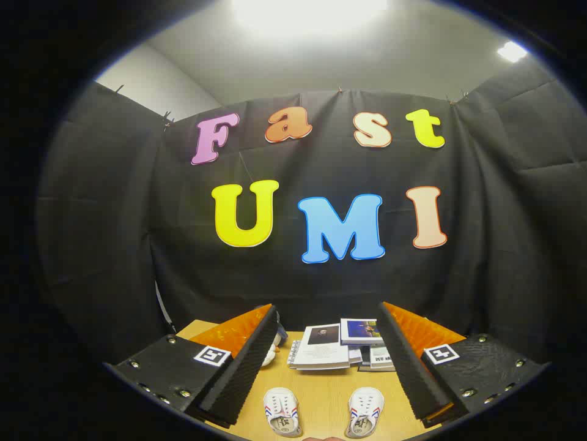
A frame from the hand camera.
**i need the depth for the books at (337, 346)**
0.495 metres

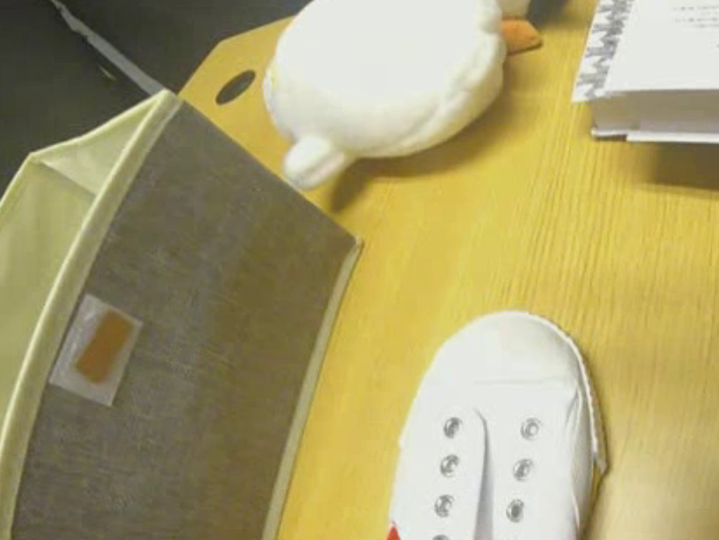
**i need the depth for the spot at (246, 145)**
0.537 metres

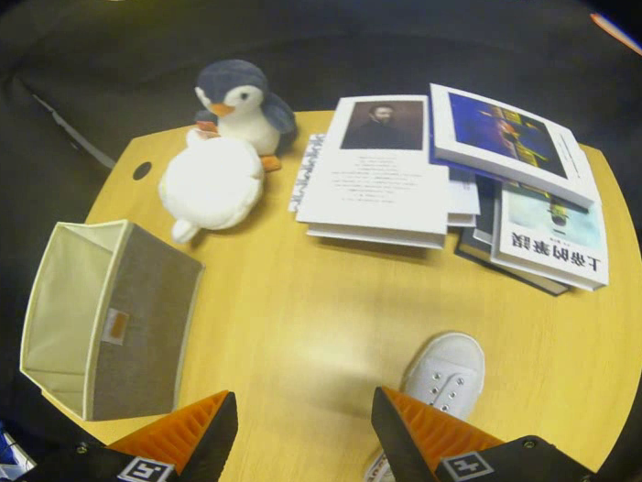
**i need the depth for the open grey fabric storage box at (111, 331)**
0.244 metres

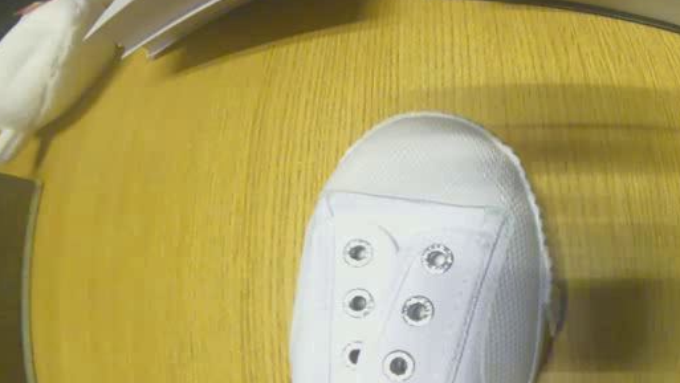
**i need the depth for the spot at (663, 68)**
0.166 metres

